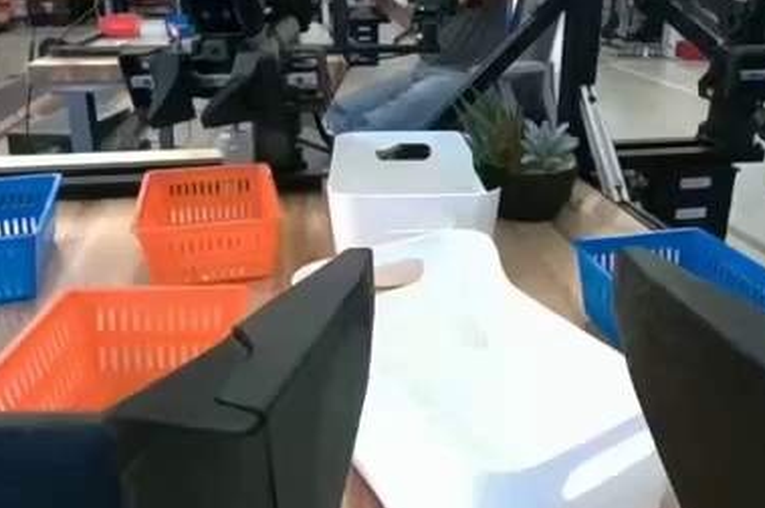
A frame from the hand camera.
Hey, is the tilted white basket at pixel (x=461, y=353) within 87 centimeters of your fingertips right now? yes
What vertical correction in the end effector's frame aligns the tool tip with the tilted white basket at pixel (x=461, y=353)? down 21.4 centimeters
